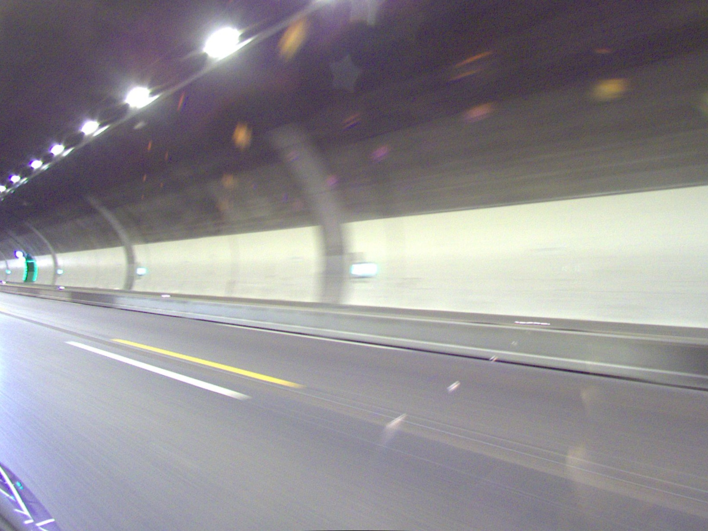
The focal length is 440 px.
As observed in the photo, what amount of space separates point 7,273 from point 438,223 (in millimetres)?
74648

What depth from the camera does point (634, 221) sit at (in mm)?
10210

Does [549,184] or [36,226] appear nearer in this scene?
[549,184]

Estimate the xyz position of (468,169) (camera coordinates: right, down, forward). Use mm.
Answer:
(3219, -2620, 12364)

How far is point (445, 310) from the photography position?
41.6ft

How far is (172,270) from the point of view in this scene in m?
25.9

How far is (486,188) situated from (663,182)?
13.5ft

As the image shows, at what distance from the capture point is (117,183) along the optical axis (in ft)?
81.3

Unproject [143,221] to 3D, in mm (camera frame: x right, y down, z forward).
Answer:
(-12642, -2584, 26678)

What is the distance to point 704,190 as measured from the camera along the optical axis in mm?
9256

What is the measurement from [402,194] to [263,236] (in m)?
8.04

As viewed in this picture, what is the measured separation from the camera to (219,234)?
2217cm

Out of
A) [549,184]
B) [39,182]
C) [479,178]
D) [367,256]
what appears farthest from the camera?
[39,182]

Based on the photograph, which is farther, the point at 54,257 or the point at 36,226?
the point at 54,257

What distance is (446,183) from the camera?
12976mm

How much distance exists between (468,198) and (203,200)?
13573 mm

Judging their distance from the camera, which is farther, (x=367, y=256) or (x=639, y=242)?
(x=367, y=256)

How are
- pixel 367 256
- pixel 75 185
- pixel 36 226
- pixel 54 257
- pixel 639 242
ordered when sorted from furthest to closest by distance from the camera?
pixel 54 257 > pixel 36 226 > pixel 75 185 > pixel 367 256 > pixel 639 242

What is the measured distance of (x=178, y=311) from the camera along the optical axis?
13928 millimetres

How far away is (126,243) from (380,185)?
74.0 ft

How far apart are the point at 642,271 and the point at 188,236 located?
2117 cm

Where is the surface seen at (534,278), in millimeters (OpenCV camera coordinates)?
(4828, 341, 11763)

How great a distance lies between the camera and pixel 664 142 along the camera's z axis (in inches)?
369
